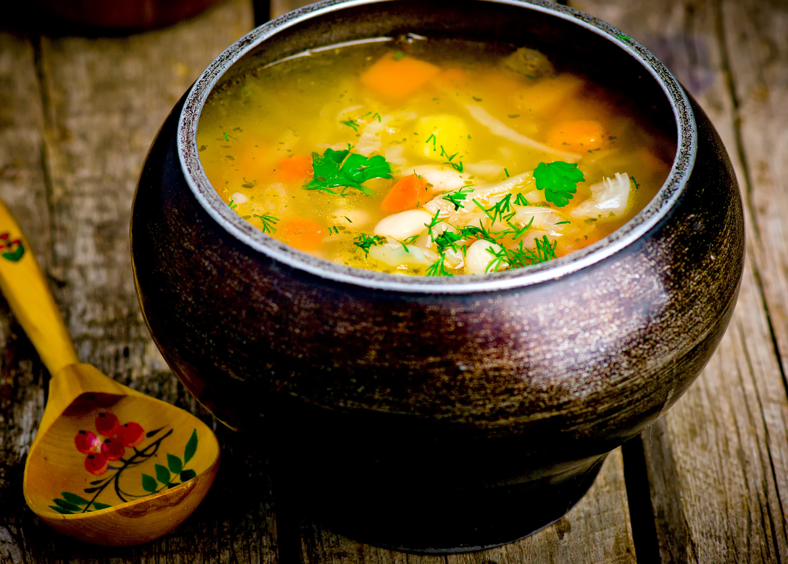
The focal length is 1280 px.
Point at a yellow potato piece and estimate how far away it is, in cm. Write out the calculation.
Position in the image: (442, 138)
Opposite edges: (416, 133), (467, 142)
Size in the image = sqrt((467 - 416)^2 + (142 - 133)^2) = 52 px
Real size: about 1.7 cm
Depth = focal length * real size / size in the image = 1280 * 1.7 / 52 = 41.8 cm
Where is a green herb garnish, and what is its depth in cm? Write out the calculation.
Position in the image: (346, 170)
Opposite edges: (314, 173), (390, 168)
Size in the image = sqrt((390 - 314)^2 + (173 - 168)^2) = 76 px
Real size: about 2.3 cm
Depth = focal length * real size / size in the image = 1280 * 2.3 / 76 = 38.7 cm
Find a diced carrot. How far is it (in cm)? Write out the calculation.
Position in the image: (398, 75)
Opposite edges: (361, 82), (440, 70)
Size in the image = sqrt((440 - 361)^2 + (82 - 70)^2) = 80 px
Real size: about 2.7 cm
Depth = focal length * real size / size in the image = 1280 * 2.7 / 80 = 43.2 cm
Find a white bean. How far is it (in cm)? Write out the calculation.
Position in the image: (403, 224)
Opposite edges: (374, 231), (432, 217)
Size in the image = sqrt((432 - 374)^2 + (231 - 217)^2) = 60 px
Real size: about 1.7 cm
Depth = focal length * real size / size in the image = 1280 * 1.7 / 60 = 36.3 cm
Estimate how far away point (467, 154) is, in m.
0.405
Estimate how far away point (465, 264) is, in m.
0.360
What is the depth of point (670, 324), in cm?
33.8
